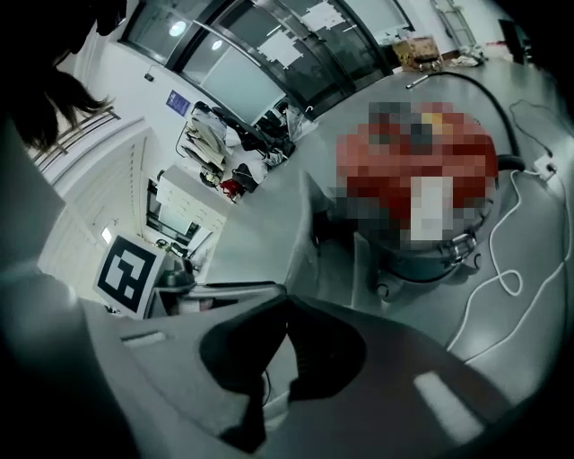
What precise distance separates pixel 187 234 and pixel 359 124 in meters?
6.319

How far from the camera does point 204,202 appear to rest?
2.600 meters

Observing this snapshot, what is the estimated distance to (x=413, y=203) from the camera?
12.5 cm

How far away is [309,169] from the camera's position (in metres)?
1.171

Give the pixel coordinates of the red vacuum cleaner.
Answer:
(431, 255)

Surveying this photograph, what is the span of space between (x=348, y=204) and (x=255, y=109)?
8.872 feet

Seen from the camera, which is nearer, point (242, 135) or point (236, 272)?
point (236, 272)

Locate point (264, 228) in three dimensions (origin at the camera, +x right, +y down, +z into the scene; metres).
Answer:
(-0.227, 0.004, 1.243)

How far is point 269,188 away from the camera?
164.0 centimetres

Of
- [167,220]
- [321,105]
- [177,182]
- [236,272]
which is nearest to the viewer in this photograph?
[236,272]

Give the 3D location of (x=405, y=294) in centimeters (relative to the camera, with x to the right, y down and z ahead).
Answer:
(38.4, 21.9, 33.3)

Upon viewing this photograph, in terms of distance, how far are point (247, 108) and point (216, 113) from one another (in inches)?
25.52

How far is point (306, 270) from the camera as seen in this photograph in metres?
0.196

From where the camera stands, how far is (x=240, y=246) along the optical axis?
143.3 cm

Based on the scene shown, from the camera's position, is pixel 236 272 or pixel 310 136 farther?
pixel 310 136

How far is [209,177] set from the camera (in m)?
2.104

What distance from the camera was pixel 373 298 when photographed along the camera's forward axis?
0.397 meters

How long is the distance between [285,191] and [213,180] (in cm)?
166.5
